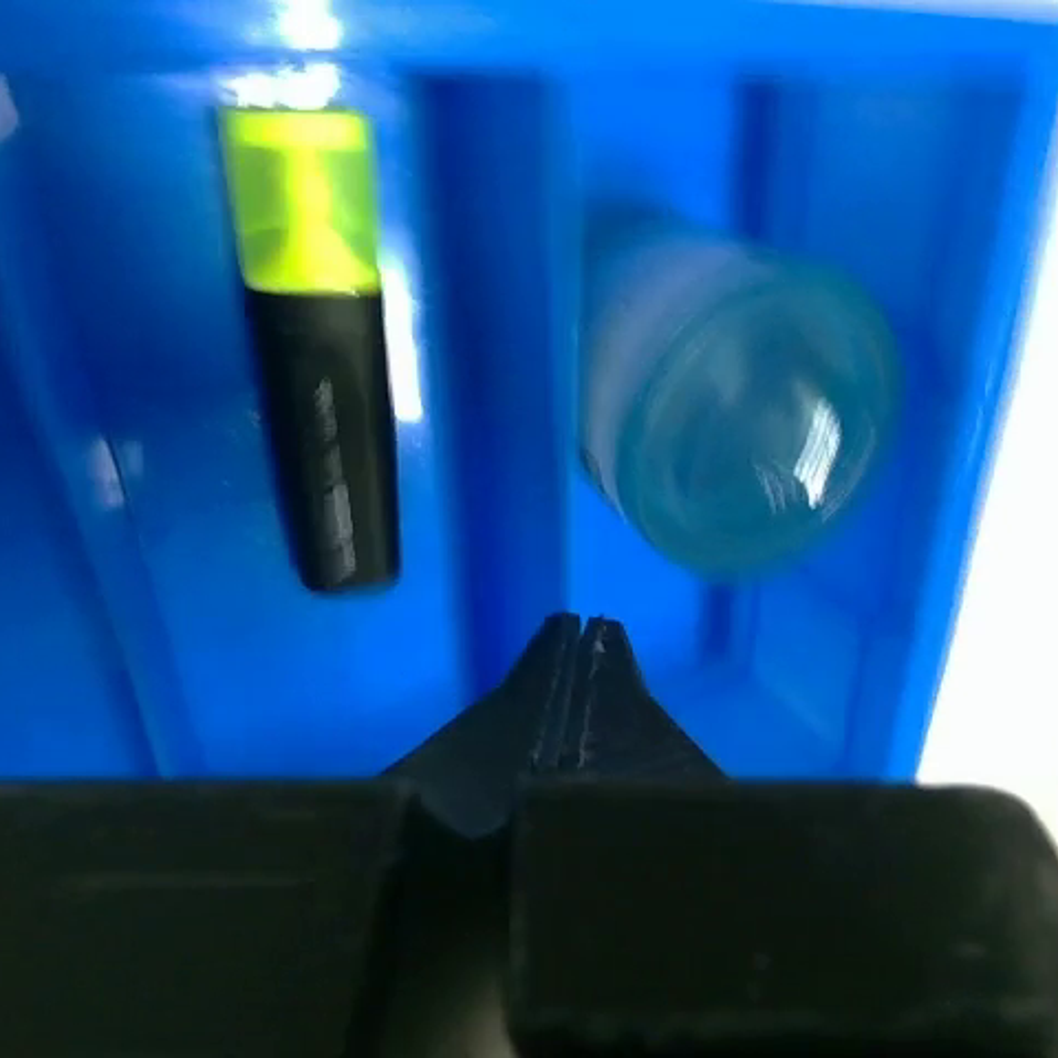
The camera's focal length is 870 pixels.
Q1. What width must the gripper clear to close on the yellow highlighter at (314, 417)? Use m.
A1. 0.027 m

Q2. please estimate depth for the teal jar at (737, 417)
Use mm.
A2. 163 mm

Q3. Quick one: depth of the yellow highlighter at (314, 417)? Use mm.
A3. 184 mm

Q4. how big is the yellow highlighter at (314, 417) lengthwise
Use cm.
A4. 10.4 cm

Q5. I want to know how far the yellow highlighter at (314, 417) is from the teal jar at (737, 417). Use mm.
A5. 90 mm

